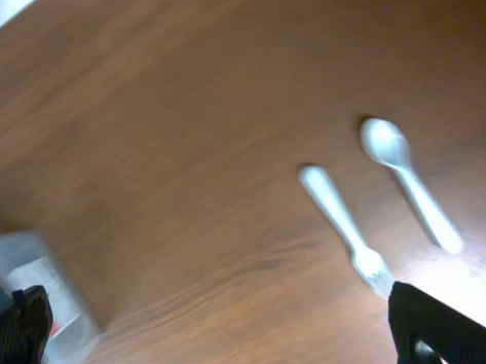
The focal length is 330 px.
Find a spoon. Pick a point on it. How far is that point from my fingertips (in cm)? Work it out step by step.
Where the fingertips would meet: at (210, 304), depth ≈ 9.5 cm
Spoon: at (383, 140), depth ≈ 34.9 cm
Ahead = object depth − fingertip depth = 34.9 − 9.5 = 25.4 cm
Right of the fingertips ≈ 18.2 cm
Down from the fingertips ≈ -7.8 cm
Distance = √(ahead² + right² + down²) = √(25.4² + 18.2² + (-7.8)²) = 32.2 cm
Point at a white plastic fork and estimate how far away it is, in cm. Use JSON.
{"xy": [370, 265], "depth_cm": 36.1}
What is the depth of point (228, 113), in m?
0.38
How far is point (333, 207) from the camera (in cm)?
36.2
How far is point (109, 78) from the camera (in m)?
0.40
